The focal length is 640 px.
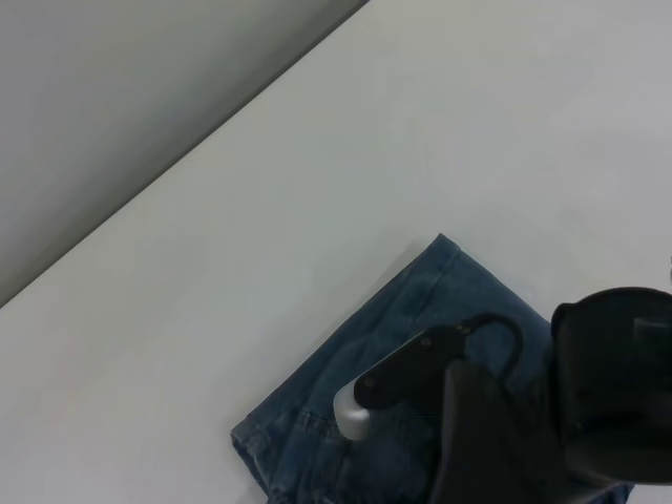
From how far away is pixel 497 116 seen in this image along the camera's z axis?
1.706 ft

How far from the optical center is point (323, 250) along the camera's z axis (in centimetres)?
48.5

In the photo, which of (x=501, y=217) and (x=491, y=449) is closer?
(x=491, y=449)

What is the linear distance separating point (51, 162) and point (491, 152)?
0.34m

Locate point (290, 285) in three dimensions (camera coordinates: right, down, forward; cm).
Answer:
(-4.0, 2.0, 47.7)

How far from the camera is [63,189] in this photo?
53.0 cm

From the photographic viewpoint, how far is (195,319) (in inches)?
18.69

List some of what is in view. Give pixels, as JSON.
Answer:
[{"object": "pants", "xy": [420, 316]}]

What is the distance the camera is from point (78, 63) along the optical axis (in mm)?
458

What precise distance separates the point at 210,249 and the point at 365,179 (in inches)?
5.27

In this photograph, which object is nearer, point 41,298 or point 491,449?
point 491,449

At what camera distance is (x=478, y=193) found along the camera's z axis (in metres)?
0.49

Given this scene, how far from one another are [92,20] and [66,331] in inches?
8.82

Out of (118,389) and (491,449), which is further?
(118,389)

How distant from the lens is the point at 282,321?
1.525 ft

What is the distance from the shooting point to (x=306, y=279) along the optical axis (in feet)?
1.56

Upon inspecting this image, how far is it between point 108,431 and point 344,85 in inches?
13.11

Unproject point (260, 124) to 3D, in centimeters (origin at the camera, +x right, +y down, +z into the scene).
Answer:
(-7.1, -11.5, 55.1)
